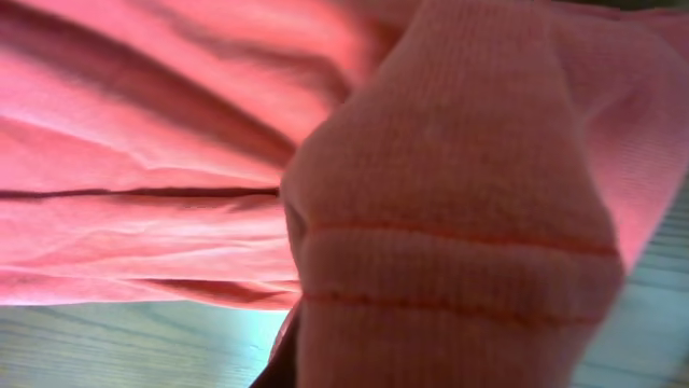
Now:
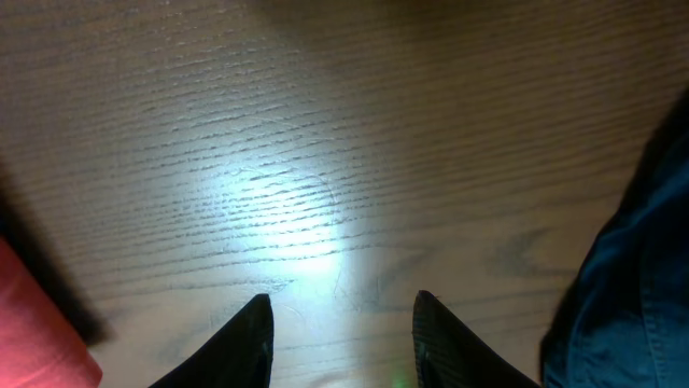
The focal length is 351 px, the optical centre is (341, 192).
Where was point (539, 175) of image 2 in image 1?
out of view
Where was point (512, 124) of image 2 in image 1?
out of view
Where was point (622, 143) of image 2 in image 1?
out of view
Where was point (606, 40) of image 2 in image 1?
out of view
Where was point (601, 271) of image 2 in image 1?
out of view
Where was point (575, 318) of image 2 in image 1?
out of view
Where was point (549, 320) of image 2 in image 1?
out of view
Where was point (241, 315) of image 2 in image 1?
on the gripper
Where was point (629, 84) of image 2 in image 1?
out of view
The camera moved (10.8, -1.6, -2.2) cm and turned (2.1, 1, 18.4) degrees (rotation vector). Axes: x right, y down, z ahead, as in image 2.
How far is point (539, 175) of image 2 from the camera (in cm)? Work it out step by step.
Same point in image 1: out of view, so can't triangulate
Depth ≈ 20.0 cm
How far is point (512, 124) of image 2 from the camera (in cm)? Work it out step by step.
Same point in image 1: out of view, so can't triangulate
Depth ≈ 18.3 cm
